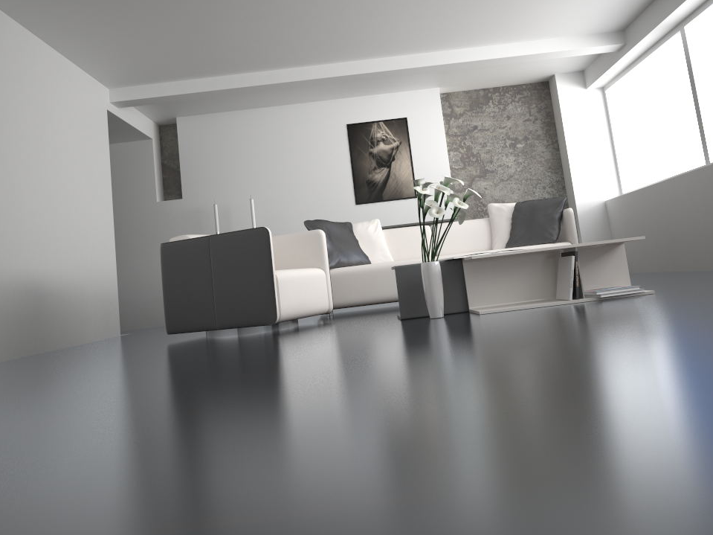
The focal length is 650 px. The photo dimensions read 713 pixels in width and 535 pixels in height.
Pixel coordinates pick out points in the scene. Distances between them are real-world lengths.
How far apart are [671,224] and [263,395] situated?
5.61 metres

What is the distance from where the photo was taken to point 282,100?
25.2 ft

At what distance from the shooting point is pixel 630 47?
644 centimetres

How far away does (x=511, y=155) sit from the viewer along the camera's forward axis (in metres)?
8.11

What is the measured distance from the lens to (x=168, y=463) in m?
1.07

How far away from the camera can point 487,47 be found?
6.53 metres

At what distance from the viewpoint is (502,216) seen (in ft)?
19.6

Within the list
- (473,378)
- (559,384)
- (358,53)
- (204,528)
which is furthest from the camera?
(358,53)

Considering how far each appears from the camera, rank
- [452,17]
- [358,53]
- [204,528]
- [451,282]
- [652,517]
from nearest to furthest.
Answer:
[652,517] < [204,528] < [451,282] < [452,17] < [358,53]

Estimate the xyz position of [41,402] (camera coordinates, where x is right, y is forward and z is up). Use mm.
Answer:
(-937, 2025, -397)

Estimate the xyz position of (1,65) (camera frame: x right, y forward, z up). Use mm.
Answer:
(-2554, 4610, 1447)

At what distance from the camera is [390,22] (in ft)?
18.5

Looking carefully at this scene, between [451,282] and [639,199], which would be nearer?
[451,282]

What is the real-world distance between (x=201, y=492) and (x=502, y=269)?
316 cm

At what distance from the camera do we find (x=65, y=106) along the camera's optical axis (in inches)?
220

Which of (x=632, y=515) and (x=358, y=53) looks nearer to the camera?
(x=632, y=515)

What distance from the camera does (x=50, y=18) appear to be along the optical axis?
4.86m

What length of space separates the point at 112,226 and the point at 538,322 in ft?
16.2

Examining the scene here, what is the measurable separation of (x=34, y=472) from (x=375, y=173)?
6.93 meters

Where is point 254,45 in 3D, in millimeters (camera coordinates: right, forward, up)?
(-940, 5847, 2034)

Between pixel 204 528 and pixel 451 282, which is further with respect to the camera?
pixel 451 282

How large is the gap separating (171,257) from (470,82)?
15.8 feet

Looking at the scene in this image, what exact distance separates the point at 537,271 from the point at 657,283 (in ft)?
4.29
